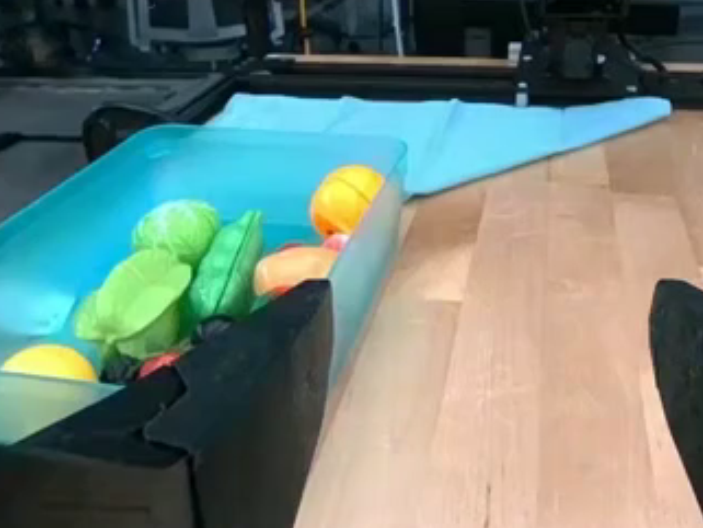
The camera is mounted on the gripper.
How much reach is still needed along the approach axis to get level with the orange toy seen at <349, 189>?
Approx. 309 millimeters.
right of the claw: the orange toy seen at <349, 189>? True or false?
False.
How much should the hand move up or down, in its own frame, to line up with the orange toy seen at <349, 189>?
92 millimeters down.
